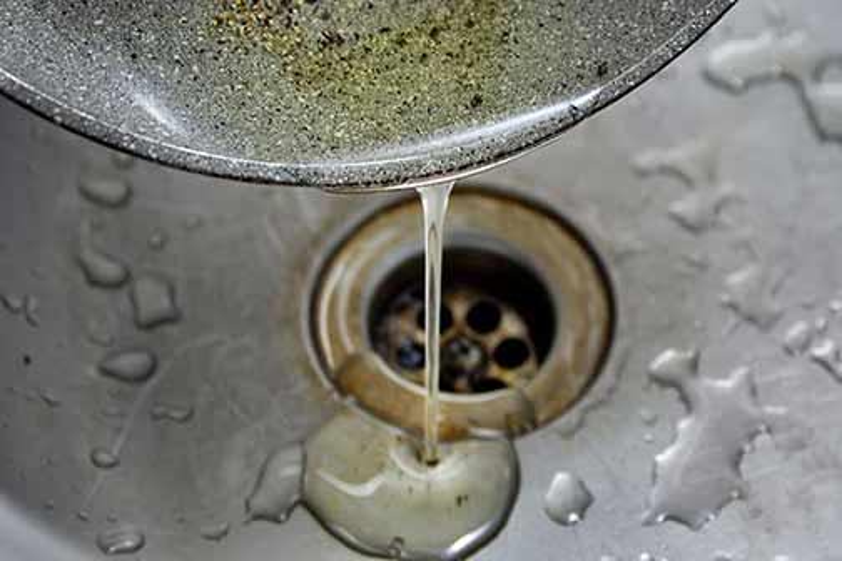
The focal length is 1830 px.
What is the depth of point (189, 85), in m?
0.347
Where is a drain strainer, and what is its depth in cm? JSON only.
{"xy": [483, 323], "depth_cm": 47.7}
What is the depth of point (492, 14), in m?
0.361
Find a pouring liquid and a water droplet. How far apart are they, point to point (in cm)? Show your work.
Pouring liquid: at (431, 311), depth ≈ 42.3 cm
Water droplet: at (704, 439), depth ≈ 43.8 cm
Offset across the image ≈ 7.2 cm
Depth offset = 43.8 - 42.3 = 1.5 cm
Total distance = √(offset across the image² + depth offset²) = √(7.2² + 1.5²) = 7.4 cm
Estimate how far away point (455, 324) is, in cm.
47.6
